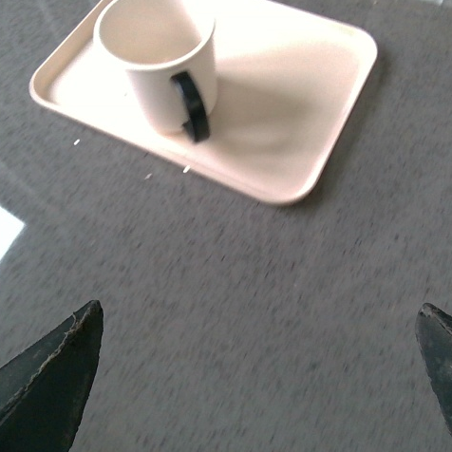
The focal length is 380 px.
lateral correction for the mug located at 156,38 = left
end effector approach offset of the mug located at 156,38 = 0.288 m
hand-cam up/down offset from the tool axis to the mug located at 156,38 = 0.049 m up
